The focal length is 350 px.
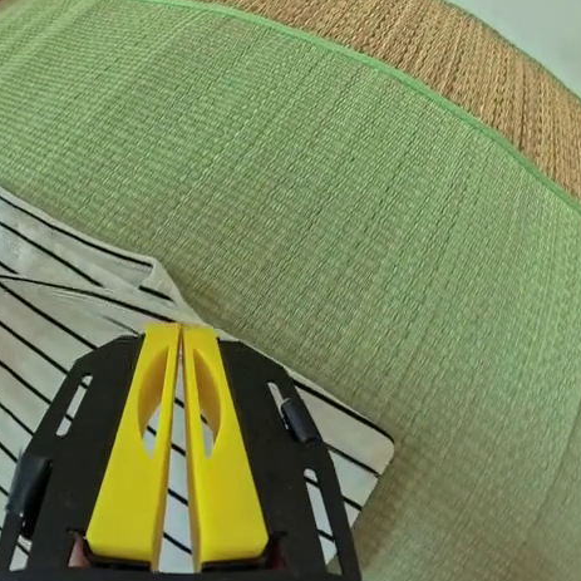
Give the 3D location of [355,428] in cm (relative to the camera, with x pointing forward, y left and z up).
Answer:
(23.4, -4.8, -9.2)

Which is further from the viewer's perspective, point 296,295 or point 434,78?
point 434,78

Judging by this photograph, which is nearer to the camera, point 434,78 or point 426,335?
point 426,335

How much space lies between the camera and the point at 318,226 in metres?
0.291

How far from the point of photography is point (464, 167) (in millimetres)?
334

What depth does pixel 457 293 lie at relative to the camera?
290 mm

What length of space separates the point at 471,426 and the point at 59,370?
0.322 meters

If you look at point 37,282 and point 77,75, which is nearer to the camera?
point 37,282

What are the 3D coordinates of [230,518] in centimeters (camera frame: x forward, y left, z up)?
(5.9, 0.9, -4.4)

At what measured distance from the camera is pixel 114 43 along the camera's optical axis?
1.109 ft

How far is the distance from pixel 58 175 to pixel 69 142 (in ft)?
0.132

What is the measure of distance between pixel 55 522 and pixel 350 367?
0.759ft

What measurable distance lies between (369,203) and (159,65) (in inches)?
10.31

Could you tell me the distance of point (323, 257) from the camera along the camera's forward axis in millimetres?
283

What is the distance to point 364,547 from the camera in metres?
0.219

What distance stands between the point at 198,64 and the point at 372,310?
304 mm

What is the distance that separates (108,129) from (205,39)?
6.59 inches

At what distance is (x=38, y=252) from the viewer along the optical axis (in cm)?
23.8

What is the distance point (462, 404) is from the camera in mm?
262

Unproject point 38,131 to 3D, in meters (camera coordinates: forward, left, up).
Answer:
(0.286, 0.247, 0.180)

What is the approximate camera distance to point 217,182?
290 mm
